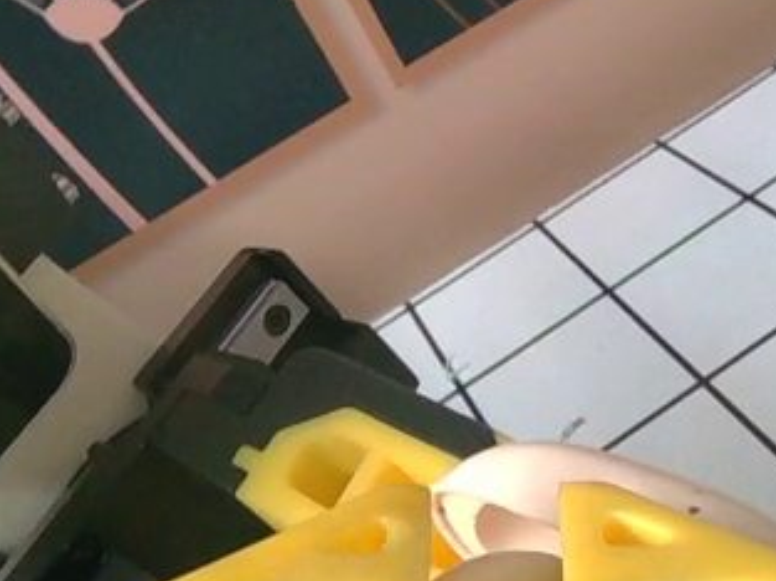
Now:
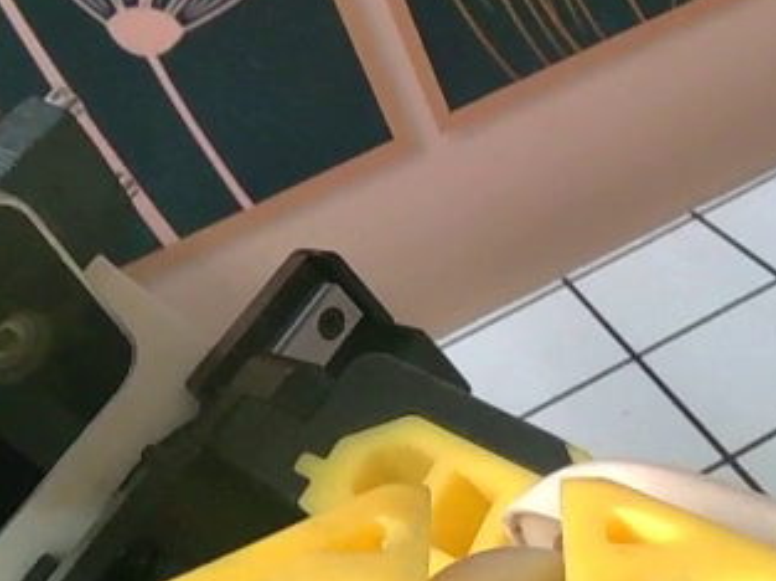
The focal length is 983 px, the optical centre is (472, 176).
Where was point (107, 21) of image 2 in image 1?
[45, 11]
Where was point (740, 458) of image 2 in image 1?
[713, 379]
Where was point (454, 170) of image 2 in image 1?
[416, 124]
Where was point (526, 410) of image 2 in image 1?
[500, 360]
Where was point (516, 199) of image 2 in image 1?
[482, 147]
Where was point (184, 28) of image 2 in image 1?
[124, 10]
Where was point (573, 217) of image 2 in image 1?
[541, 159]
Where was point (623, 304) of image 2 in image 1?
[593, 240]
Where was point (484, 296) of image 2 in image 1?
[459, 247]
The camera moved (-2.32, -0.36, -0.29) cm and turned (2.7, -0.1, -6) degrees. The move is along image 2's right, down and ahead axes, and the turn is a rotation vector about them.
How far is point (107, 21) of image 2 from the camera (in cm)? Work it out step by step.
Match in image 1: (45, 11)
Lens distortion: small
With the camera's turn undone = (45, 11) rotated by (-2.7, 0.1, 6) degrees = (67, 15)
Disparity in x = 67 - 107 = -40 px
Pixels from centre = 67 - 472 = -405 px
Depth = (focal length * move right - pixels from centre * move ahead) / disparity = (983 * (-2.32) - (-405) * (-0.29)) / (-40) = (-2280.56 - 117.45) / (-40) = -2398.01 / (-40) = 60.0 cm
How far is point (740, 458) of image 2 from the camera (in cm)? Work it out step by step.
Match in image 1: (713, 379)
Lens distortion: small
With the camera's turn undone = (713, 379) rotated by (-2.7, 0.1, 6) degrees = (692, 452)
Disparity in x = 692 - 740 = -48 px
Pixels from centre = 692 - 472 = 220 px
Depth = (focal length * move right - pixels from centre * move ahead) / disparity = (983 * (-2.32) - 220 * (-0.29)) / (-48) = (-2280.56 - (-63.8)) / (-48) = -2216.76 / (-48) = 46.2 cm
